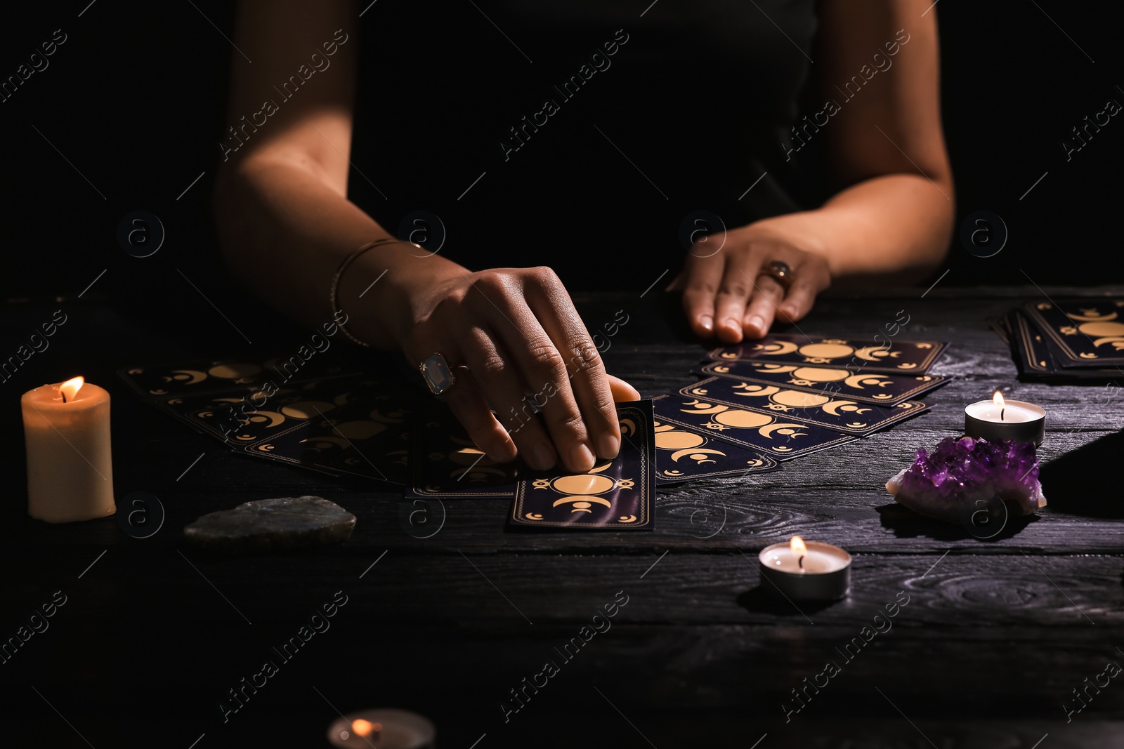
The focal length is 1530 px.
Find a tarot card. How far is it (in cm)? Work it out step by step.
Pixel: (829, 381)
Edge pixels: (702, 370), (943, 383)
Size in pixels = √((943 - 702)² + (383 - 370)²) = 241 px
Actual size ≈ 12.3 cm
Depth = focal length · actual size / size in pixels = 1530 · 12.3 / 241 = 78.1 cm
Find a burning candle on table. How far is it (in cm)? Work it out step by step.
Pixel: (67, 451)
Edge pixels: (64, 382), (72, 520)
Size in pixels = √((72 - 64)² + (520 - 382)²) = 138 px
Actual size ≈ 5.6 cm
Depth = focal length · actual size / size in pixels = 1530 · 5.6 / 138 = 62.1 cm
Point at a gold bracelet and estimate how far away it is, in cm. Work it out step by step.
Pixel: (342, 272)
Edge pixels: (336, 325), (383, 237)
Size in pixels = √((383 - 336)² + (325 - 237)²) = 100 px
Actual size ≈ 5.5 cm
Depth = focal length · actual size / size in pixels = 1530 · 5.5 / 100 = 84.2 cm
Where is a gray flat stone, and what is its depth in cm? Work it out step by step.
Pixel: (271, 526)
Edge pixels: (183, 535), (354, 519)
Size in pixels = √((354 - 183)² + (535 - 519)²) = 172 px
Actual size ≈ 6.8 cm
Depth = focal length · actual size / size in pixels = 1530 · 6.8 / 172 = 60.5 cm
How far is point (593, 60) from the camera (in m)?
1.048
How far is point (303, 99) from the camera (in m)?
0.989
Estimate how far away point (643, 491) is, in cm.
64.8
